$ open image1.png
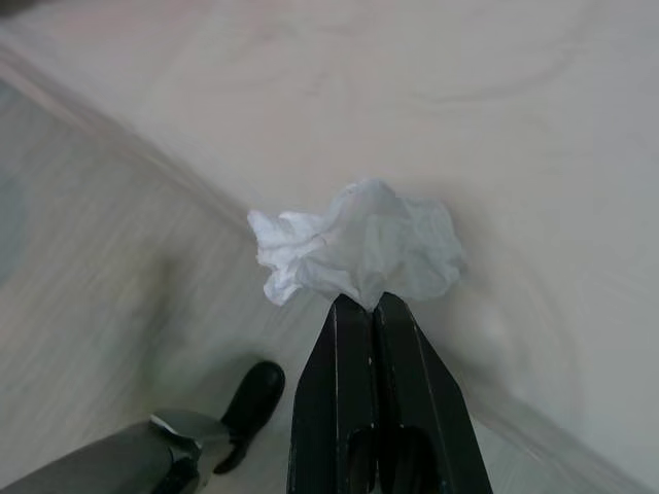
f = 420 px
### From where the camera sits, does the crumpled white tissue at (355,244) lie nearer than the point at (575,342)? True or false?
True.

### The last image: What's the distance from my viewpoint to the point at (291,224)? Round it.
Approximately 4 in.

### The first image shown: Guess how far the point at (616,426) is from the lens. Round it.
Approximately 8 in.

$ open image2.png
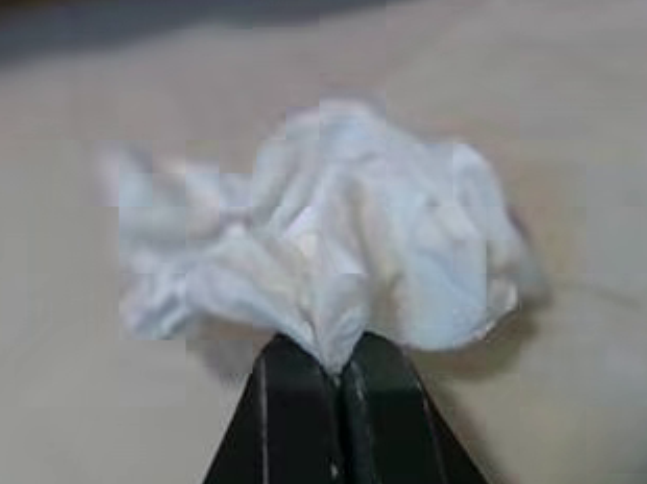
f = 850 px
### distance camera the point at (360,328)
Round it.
Approximately 4 in.

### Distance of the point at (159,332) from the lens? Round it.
Approximately 5 in.

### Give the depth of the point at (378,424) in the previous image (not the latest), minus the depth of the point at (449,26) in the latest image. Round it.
-5 in.

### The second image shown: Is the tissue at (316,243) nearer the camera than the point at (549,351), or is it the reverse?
The tissue at (316,243).

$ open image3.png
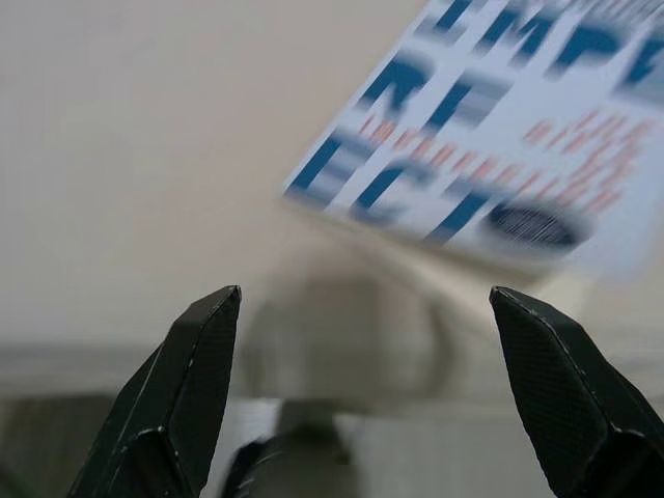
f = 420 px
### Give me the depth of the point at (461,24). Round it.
Approximately 8 in.

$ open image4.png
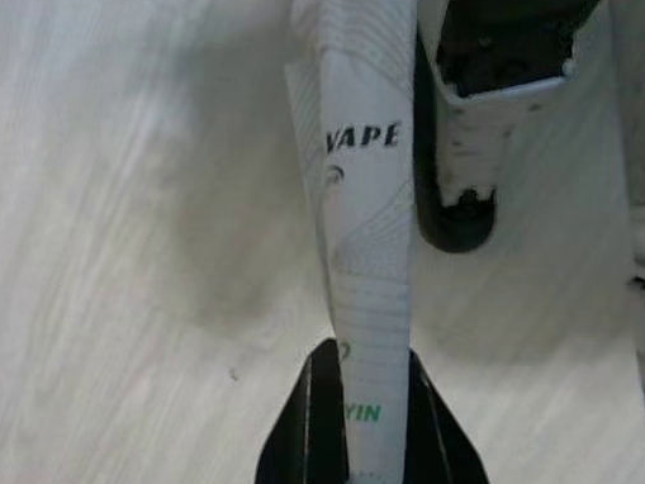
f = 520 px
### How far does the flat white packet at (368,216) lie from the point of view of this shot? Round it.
Approximately 3 in.

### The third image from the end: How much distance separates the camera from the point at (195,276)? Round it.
Approximately 5 in.

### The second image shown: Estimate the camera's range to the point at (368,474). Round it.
Approximately 3 in.

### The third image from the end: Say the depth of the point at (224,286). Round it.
Approximately 4 in.

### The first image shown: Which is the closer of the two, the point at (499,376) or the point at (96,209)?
The point at (499,376).

